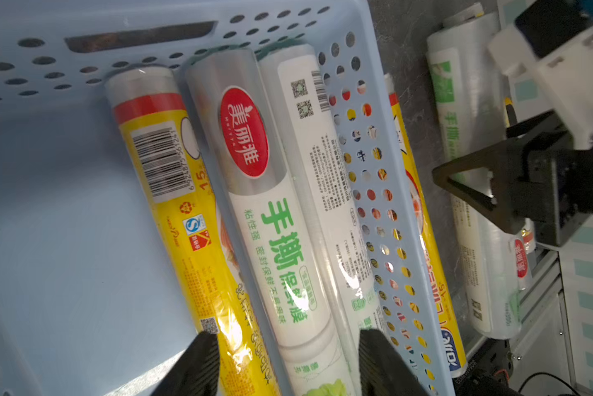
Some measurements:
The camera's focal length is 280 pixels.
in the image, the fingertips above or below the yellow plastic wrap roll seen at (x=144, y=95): Below.
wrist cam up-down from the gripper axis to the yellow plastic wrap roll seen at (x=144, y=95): Up 63 millimetres.
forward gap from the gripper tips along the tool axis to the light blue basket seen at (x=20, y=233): 68 millimetres.
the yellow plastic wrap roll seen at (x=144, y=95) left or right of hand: Left.
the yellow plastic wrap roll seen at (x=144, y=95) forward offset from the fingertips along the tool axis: 98 millimetres.
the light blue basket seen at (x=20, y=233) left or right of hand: Left.
